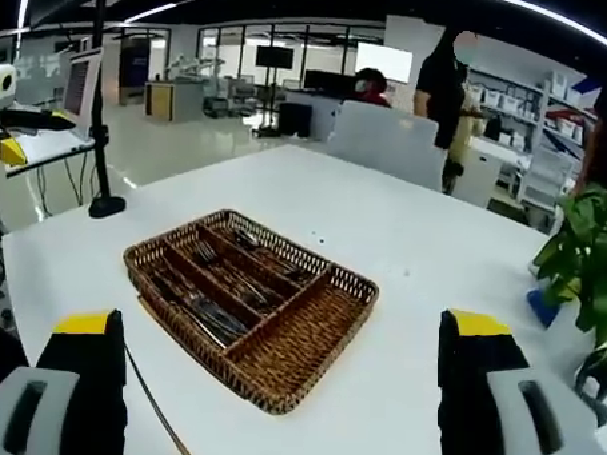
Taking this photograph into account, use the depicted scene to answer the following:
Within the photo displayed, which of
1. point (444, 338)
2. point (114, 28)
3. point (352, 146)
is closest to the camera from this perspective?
point (444, 338)

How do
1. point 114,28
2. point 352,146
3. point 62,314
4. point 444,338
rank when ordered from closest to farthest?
1. point 444,338
2. point 62,314
3. point 352,146
4. point 114,28

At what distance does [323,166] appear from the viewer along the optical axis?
106.7cm

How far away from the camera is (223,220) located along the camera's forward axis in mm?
573

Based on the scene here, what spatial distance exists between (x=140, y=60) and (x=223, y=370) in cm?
688.7

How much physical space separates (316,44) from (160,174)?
4519 millimetres

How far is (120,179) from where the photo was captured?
2.481 meters

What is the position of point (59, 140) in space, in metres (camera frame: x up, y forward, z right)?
(0.218, 0.529, -0.668)

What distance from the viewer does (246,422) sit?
10.34 inches

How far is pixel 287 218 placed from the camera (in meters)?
0.679

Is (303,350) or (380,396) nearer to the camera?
(380,396)

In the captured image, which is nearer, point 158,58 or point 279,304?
point 279,304

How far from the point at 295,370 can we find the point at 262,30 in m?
6.493

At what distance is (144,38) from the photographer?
4.565 m

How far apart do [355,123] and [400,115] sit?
20.6 centimetres

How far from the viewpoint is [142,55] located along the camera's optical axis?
4.715 metres

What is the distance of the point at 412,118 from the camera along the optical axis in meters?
1.043

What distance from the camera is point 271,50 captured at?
3780mm

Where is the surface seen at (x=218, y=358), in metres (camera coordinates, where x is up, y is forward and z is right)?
(-0.154, 0.290, -0.094)

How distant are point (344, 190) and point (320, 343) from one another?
0.589m

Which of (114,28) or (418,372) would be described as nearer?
(418,372)

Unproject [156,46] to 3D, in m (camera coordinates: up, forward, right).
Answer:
(4.118, 4.829, -3.325)

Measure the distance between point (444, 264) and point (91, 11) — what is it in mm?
7293
